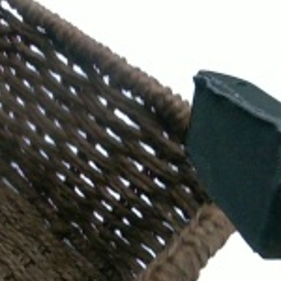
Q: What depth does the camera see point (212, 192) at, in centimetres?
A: Depth: 11 cm.
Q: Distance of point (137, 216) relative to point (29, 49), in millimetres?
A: About 93 mm.
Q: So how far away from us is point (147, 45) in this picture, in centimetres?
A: About 39 cm from the camera.
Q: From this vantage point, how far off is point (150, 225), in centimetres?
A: Its depth is about 18 cm.
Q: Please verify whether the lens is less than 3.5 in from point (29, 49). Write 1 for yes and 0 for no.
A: 0
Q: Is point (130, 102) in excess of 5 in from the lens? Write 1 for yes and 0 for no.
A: 1
